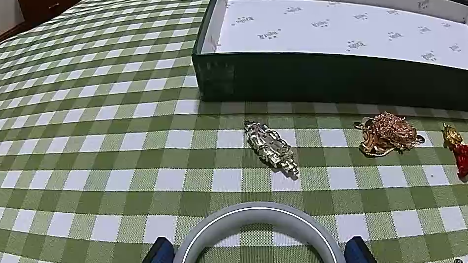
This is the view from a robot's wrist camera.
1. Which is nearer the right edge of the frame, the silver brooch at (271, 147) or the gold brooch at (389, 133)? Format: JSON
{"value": "the gold brooch"}
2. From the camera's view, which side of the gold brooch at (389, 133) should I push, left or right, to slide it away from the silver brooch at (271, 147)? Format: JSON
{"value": "left"}
